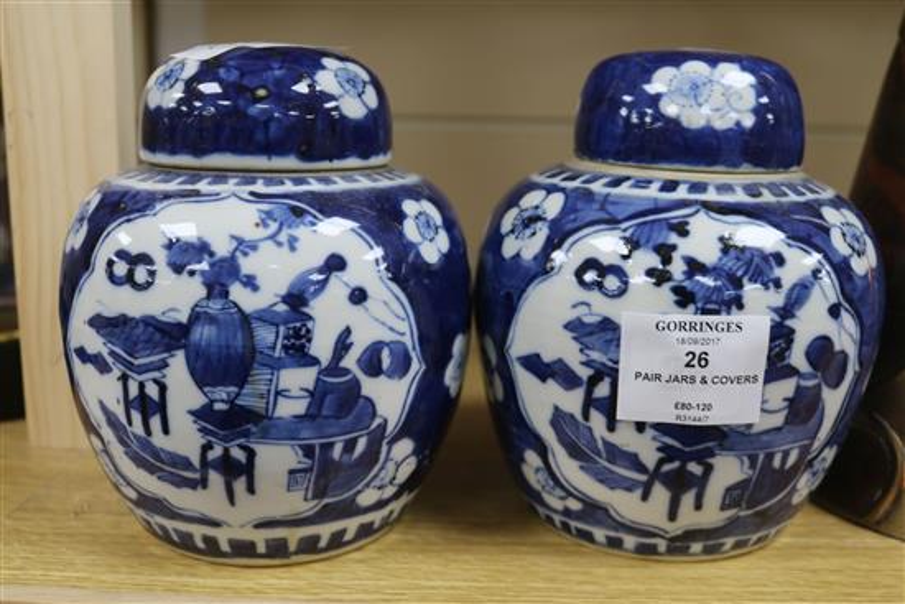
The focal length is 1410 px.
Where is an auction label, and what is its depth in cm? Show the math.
Location: (691, 367)
Edges: (619, 372), (765, 364)
Span in pixels = sqrt((765 - 619)**2 + (372 - 364)**2) = 146 px
Real span ~ 5.6 cm
Depth = focal length * real span / span in pixels = 1410 * 5.6 / 146 = 54.1 cm
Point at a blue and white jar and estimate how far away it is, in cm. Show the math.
Location: (267, 311)
Edges: (262, 45), (267, 563)
Span in pixels = sqrt((267 - 262)**2 + (563 - 45)**2) = 518 px
Real span ~ 20.1 cm
Depth = focal length * real span / span in pixels = 1410 * 20.1 / 518 = 54.7 cm
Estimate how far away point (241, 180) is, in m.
0.546
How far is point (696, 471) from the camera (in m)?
0.558
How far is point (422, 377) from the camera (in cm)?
56.4
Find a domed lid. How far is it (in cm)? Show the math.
Location: (265, 111)
Edges: (143, 107), (387, 114)
Span in pixels = sqrt((387 - 143)**2 + (114 - 107)**2) = 244 px
Real span ~ 9.5 cm
Depth = focal length * real span / span in pixels = 1410 * 9.5 / 244 = 54.9 cm
